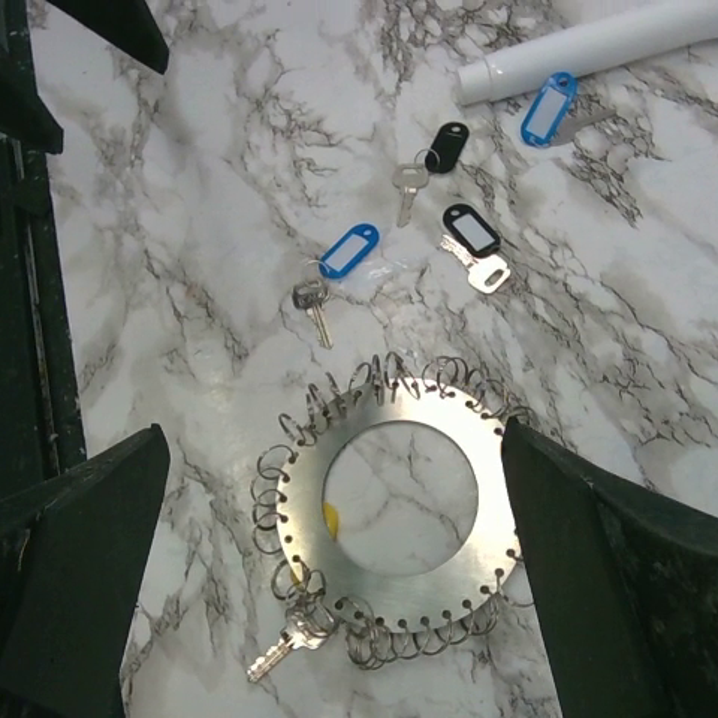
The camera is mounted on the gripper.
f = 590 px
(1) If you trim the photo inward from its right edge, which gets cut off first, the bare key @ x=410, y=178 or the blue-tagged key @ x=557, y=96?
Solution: the blue-tagged key
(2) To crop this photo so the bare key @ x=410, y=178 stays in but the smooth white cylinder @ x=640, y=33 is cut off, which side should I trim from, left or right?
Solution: right
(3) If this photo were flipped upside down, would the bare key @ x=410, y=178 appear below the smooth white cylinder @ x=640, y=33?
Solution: no
